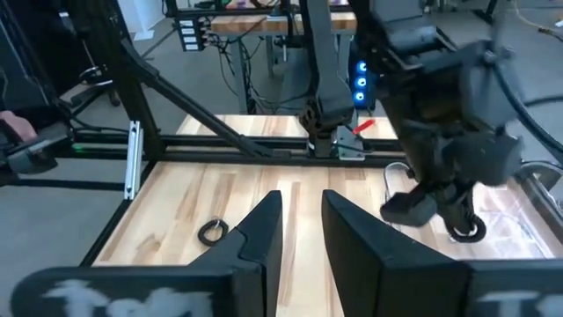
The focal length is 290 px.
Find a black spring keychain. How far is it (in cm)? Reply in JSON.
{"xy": [215, 224], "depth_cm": 49.0}
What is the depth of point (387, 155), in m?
0.587
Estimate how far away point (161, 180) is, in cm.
58.9
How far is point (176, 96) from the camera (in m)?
0.519
